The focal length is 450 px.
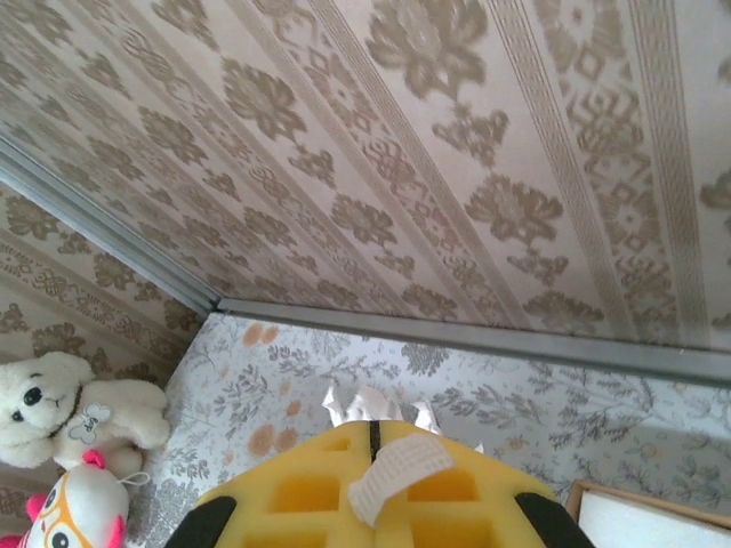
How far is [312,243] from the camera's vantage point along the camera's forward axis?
0.486 m

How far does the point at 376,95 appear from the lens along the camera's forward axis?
0.272m

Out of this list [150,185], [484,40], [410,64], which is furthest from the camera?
[150,185]

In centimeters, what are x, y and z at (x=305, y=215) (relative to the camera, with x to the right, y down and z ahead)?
(-6.2, -5.7, 43.8)

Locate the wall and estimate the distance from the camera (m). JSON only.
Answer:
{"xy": [457, 148], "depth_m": 0.283}

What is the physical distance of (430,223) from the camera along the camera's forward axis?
1.194 feet

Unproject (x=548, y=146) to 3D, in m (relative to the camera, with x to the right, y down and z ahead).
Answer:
(0.102, -0.072, 0.252)

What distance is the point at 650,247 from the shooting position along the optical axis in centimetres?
28.5

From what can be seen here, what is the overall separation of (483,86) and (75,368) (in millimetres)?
660

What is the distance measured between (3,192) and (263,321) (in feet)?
1.313

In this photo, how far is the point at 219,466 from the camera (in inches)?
21.67

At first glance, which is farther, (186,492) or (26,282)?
(26,282)

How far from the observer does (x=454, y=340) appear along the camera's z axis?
0.476 metres

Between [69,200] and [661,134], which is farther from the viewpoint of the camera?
[69,200]

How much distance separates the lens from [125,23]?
30.8 centimetres

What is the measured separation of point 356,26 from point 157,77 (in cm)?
19.3

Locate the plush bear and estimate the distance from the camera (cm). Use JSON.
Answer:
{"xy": [69, 417], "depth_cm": 58.1}

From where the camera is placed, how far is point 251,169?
1.327 feet

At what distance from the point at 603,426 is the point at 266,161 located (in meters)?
0.349
